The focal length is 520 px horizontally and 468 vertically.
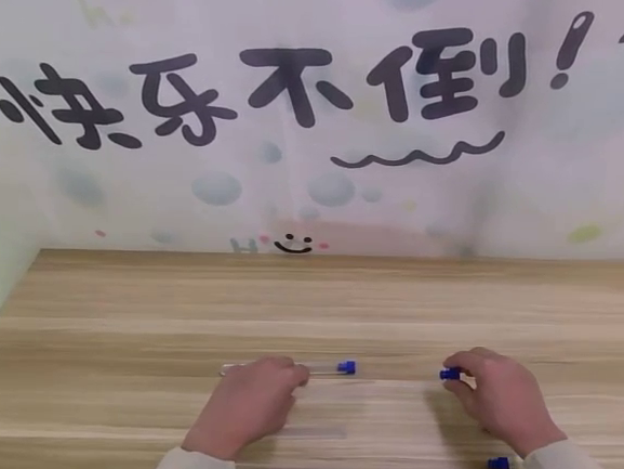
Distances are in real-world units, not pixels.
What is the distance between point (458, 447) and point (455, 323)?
0.565ft

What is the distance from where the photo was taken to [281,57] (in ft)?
1.716

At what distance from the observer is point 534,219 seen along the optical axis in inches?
26.29

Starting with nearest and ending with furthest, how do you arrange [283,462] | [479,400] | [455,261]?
[479,400] < [283,462] < [455,261]

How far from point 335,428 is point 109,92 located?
45.7cm

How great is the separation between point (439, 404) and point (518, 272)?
260 millimetres

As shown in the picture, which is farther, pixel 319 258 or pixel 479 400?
pixel 319 258

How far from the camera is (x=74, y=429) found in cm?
59.0

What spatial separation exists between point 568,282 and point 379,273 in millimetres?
269

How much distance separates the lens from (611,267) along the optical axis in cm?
71.4

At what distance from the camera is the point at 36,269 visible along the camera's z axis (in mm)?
774

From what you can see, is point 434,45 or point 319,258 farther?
point 319,258

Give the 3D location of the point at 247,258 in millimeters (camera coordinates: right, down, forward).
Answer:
(-93, 39, 773)

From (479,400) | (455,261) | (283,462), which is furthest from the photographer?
(455,261)

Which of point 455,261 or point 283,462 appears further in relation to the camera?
point 455,261

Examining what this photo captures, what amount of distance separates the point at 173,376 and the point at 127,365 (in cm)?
5.8

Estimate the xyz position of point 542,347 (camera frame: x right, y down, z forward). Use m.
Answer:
(0.288, 0.155, 0.613)

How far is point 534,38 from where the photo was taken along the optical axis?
0.480 m

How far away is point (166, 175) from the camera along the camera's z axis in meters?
0.663

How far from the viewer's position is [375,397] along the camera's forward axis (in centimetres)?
58.6

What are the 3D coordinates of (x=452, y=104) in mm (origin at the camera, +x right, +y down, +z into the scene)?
(148, -150, 535)

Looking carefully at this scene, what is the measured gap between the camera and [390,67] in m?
0.508

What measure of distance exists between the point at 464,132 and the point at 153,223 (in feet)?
1.435
